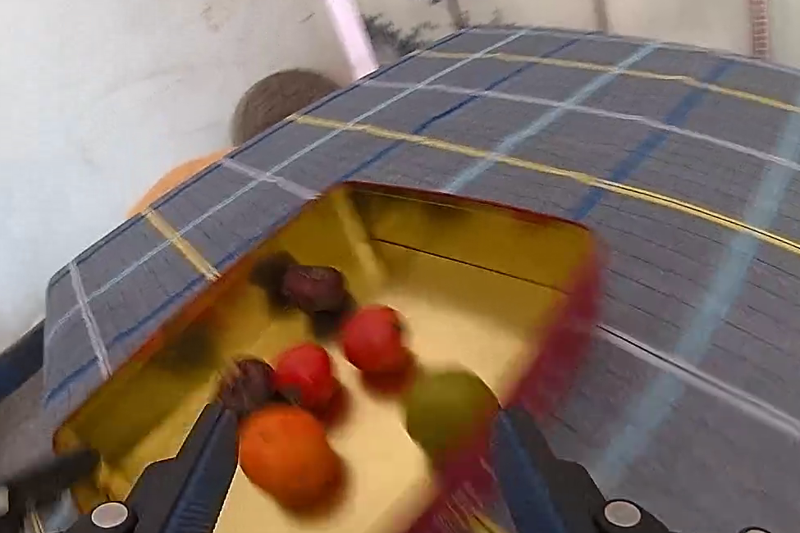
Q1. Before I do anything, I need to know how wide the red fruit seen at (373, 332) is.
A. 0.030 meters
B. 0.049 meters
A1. A

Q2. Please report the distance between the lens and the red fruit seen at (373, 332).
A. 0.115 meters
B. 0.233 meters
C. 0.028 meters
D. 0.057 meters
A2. B

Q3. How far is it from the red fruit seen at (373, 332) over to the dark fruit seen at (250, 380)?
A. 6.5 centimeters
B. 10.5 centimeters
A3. A

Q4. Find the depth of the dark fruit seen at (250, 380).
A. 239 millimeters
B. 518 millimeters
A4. A

